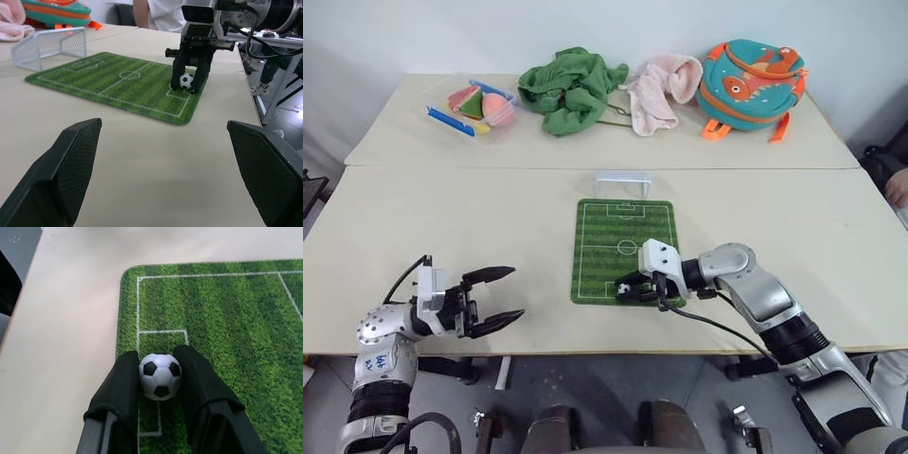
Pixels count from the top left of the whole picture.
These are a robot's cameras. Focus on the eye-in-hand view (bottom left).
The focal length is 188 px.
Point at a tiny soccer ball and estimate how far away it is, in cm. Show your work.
Position in the image: (160, 375)
Opposite edges: (160, 354), (160, 400)
Size in pixels = 400 − 354 = 46 px
Real size ≈ 2.0 cm
Distance from the camera = focal length × real size / size in pixels = 188 × 2.0 / 46 = 8.2 cm
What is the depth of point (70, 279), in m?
0.143
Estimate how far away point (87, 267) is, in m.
0.149
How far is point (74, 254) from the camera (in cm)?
15.9
